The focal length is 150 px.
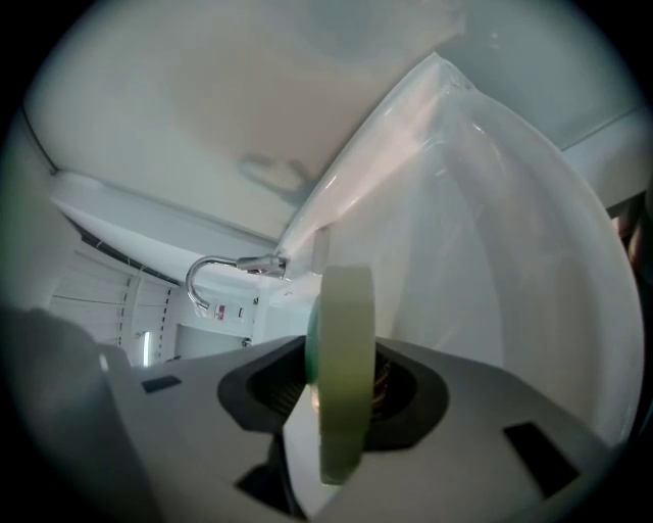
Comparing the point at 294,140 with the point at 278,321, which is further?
the point at 278,321

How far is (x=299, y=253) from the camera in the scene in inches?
14.02

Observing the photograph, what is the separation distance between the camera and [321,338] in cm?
7.6

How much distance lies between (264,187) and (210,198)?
0.798 ft

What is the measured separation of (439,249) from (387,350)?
8.0cm

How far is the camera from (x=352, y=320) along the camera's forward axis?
3.17 inches

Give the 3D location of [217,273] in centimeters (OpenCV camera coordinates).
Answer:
(-73.0, 8.4, 86.9)

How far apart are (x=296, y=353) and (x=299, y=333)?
0.56 m

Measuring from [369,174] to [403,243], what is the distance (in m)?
0.11

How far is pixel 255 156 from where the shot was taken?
0.30 meters

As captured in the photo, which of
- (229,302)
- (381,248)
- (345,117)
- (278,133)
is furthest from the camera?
(229,302)

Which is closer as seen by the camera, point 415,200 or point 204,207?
point 415,200

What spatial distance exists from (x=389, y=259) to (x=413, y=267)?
0.097 feet

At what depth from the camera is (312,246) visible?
29.1 cm

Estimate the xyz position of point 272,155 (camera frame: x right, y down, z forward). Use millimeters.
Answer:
(-131, -239, 300)

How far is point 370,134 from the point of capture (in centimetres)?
14.0

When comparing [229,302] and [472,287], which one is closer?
[472,287]

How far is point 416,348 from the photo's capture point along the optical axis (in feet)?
0.26

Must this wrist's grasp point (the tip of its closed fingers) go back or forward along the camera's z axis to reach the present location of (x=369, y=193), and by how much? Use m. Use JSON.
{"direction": "forward", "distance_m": 0.089}

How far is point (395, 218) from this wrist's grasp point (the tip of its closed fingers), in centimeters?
12.9

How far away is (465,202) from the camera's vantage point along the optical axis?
0.283ft

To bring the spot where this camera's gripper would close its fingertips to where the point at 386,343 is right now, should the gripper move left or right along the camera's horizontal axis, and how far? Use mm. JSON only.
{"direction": "right", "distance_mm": 43}

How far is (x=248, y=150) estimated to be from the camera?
286 millimetres

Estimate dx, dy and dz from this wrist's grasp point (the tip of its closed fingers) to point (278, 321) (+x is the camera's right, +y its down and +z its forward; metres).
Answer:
(-0.229, 0.224, 0.545)

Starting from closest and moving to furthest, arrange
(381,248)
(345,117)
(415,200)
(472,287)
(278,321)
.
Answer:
(472,287) < (415,200) < (381,248) < (345,117) < (278,321)

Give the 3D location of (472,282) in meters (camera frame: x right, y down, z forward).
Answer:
(0.088, 0.014, 0.074)

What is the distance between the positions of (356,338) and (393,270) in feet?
0.27
